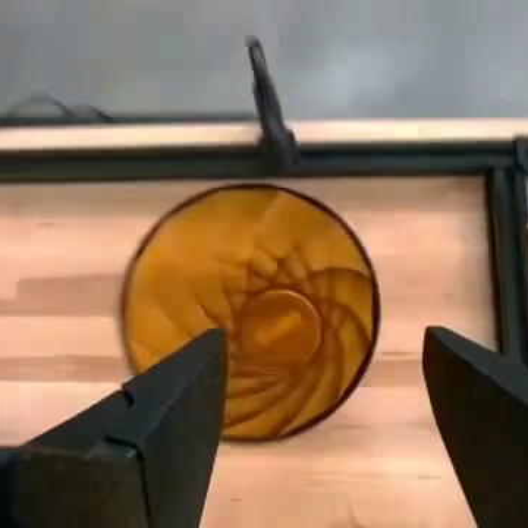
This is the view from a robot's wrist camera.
fingertips to the cup located at <253, 307> along approach axis (mm): 191
TCP lateral offset to the cup located at <253, 307> (mm): 33 left
